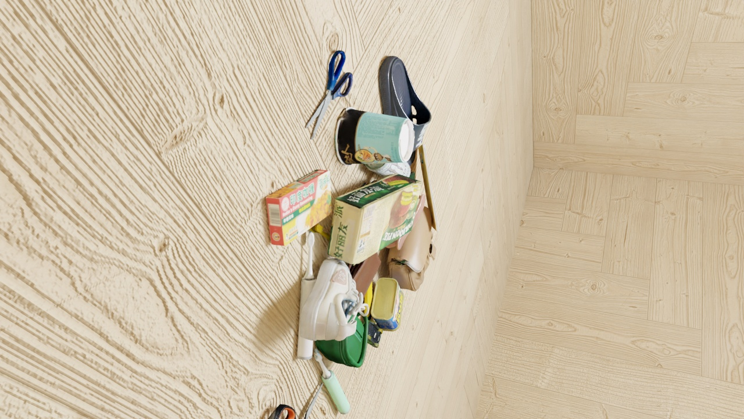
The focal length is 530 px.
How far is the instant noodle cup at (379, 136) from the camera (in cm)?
97.4
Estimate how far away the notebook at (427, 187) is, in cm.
130.9
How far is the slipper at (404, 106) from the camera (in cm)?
116.7
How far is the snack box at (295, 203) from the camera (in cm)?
84.9
